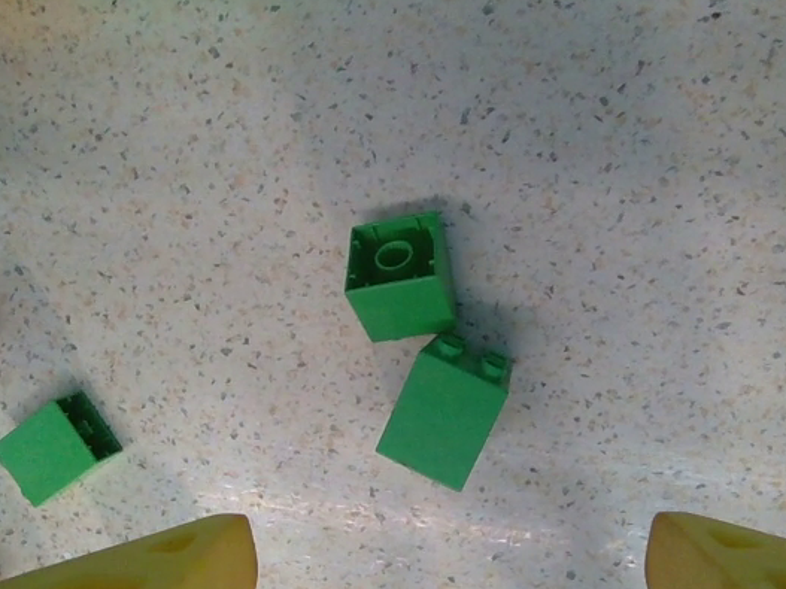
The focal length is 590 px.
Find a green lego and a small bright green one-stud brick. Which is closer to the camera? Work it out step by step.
Green lego: pixel (454, 395), depth ≈ 18.8 cm
Small bright green one-stud brick: pixel (66, 439), depth ≈ 23.2 cm
Depths: 18.8 < 23.2
Closer to the camera: green lego
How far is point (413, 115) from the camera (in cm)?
20.9
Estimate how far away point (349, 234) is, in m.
0.218
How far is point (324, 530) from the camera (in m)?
0.237
